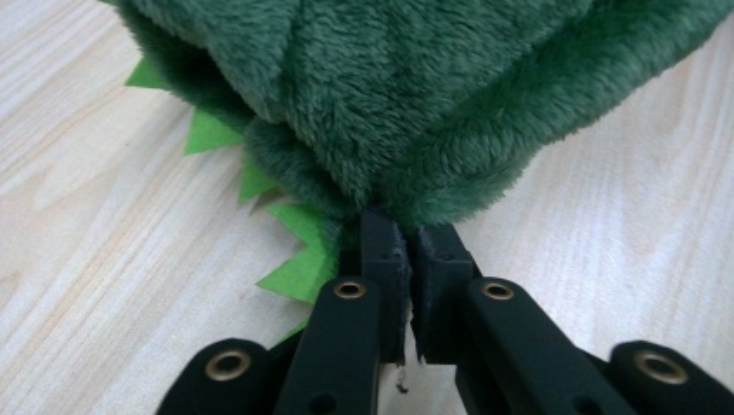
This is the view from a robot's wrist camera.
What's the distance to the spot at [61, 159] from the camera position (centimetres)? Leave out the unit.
13.3

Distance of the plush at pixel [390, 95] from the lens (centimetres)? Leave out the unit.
9.5

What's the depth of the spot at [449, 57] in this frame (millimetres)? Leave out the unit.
89

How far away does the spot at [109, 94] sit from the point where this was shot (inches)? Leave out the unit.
5.7

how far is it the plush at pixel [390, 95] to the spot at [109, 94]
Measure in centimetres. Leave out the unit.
11.9

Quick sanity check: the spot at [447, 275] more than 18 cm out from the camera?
No

